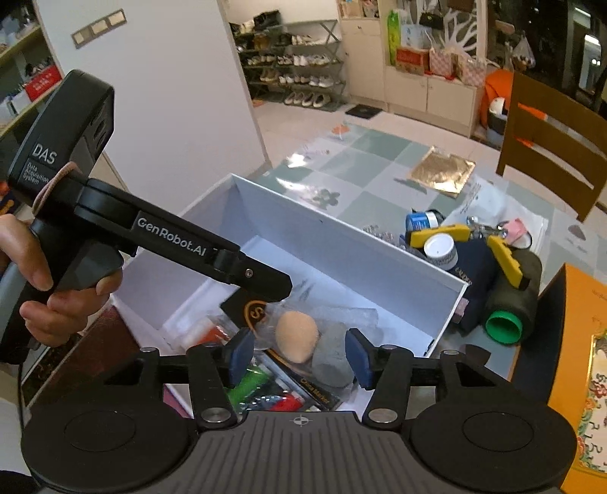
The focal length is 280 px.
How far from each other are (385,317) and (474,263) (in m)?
0.120

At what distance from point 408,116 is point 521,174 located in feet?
3.488

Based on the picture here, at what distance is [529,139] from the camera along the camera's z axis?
0.600m

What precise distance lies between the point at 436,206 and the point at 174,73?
132.2cm

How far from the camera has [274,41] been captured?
82.39 inches

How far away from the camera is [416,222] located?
322 millimetres

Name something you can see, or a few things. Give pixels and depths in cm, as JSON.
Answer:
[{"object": "beige makeup sponge", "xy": [298, 336], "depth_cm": 24.9}, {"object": "gold sheet", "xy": [444, 171], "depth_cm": 42.6}, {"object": "white-capped jar", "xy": [440, 247], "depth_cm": 28.4}, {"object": "black flat carton", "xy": [247, 308], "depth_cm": 31.5}, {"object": "blue tin", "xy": [421, 220], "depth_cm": 32.1}, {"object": "green cap", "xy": [503, 327], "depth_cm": 23.9}]

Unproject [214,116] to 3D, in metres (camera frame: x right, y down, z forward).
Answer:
(-0.465, -0.805, 1.334)

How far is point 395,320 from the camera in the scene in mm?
292

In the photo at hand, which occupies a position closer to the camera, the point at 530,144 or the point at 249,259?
the point at 249,259

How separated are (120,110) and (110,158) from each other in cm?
23.1

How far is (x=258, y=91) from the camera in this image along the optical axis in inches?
110.23

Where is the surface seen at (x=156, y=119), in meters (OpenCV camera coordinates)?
(-0.691, -0.700, 1.113)

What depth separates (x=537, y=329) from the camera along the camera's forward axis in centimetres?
20.6

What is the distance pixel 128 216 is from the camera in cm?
10.7

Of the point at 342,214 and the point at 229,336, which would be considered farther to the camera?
the point at 342,214

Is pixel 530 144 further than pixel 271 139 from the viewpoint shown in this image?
No

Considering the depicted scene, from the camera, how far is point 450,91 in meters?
1.584
